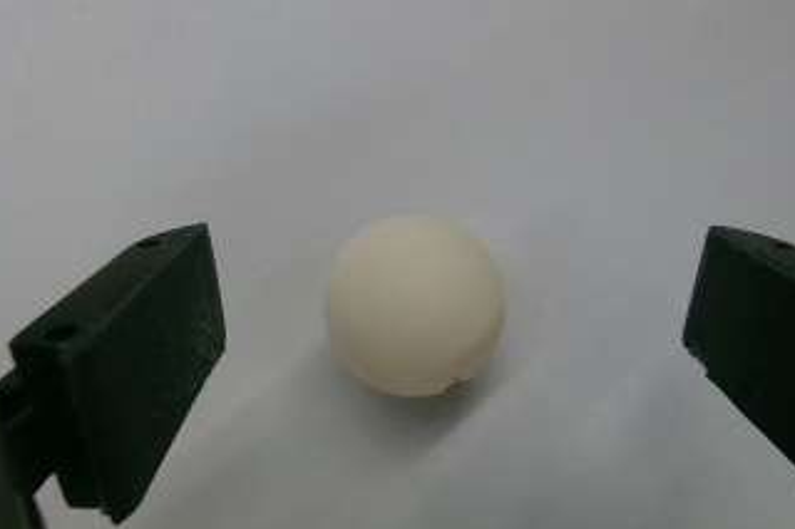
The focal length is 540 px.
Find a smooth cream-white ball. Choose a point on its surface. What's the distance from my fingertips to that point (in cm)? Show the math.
Where the fingertips would meet: pixel (442, 274), depth ~ 10.8 cm
Smooth cream-white ball: pixel (413, 291), depth ~ 10.5 cm
Forward = object depth - fingertip depth = 10.5 - 10.8 = -0.3 cm
Right of the fingertips ~ -0.6 cm
Down from the fingertips ~ 0.3 cm
Total distance = sqrt(forward**2 + right**2 + down**2) = sqrt((-0.3)**2 + (-0.6)**2 + 0.3**2) = 0.7 cm
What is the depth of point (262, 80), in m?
0.17
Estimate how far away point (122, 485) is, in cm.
7.0
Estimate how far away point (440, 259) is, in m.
0.11
